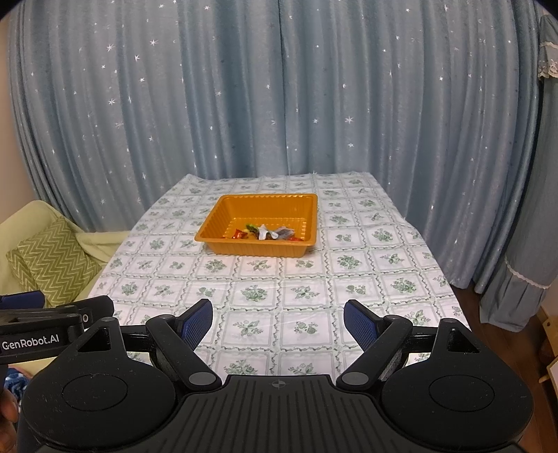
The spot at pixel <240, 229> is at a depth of 70.3 centimetres.
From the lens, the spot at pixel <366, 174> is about 96.3 centimetres away.
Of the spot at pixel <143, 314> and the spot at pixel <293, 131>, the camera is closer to the spot at pixel <143, 314>.
